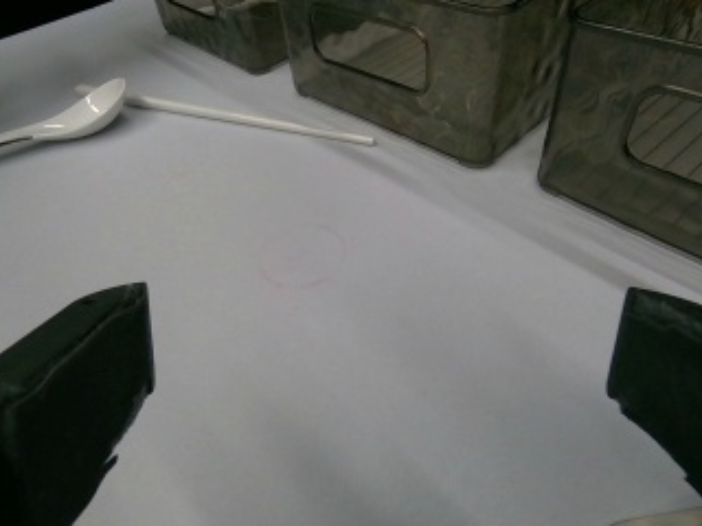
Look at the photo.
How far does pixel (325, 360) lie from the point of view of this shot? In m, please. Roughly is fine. Roughly 0.17 m.
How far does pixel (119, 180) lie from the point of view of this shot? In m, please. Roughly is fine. Roughly 0.27 m.
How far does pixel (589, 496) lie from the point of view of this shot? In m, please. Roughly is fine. Roughly 0.14 m.
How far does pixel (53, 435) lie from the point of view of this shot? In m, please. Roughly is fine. Roughly 0.06 m.
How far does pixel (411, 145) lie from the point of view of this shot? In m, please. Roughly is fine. Roughly 0.26 m.
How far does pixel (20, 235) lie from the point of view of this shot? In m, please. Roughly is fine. Roughly 0.25 m.
